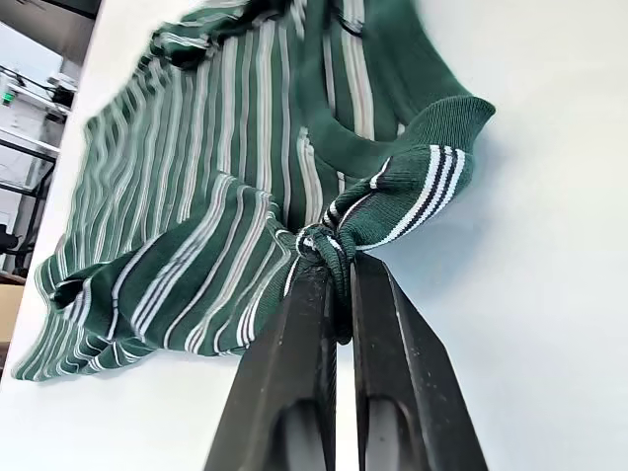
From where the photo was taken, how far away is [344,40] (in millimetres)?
179

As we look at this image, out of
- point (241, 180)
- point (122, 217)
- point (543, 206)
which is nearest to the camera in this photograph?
point (543, 206)

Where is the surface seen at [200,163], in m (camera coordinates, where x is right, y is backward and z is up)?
(-0.090, -0.247, 0.057)

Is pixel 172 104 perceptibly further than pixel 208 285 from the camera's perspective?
Yes

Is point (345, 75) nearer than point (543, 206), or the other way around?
point (543, 206)

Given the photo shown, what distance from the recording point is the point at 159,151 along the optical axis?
0.302 m

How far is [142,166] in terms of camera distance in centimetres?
31.5

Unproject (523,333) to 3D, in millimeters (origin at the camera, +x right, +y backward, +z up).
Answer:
(70, -96, -33)

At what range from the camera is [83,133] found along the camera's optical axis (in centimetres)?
48.3

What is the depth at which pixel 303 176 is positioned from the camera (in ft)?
0.563

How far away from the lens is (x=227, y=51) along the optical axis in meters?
0.270

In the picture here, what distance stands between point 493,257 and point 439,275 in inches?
0.76

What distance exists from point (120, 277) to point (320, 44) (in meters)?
0.184

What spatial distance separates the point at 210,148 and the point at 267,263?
12.9cm

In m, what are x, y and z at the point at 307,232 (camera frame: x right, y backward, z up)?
(-0.002, -0.088, 0.001)

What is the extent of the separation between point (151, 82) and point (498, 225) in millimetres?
393

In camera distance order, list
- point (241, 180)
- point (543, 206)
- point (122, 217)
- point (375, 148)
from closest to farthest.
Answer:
point (543, 206) → point (375, 148) → point (241, 180) → point (122, 217)

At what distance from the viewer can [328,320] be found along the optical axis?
0.064 metres

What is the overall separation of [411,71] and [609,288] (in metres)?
0.124

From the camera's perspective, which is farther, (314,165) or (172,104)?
(172,104)

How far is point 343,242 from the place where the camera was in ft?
0.281

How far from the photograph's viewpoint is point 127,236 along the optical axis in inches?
11.29

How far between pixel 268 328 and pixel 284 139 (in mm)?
152
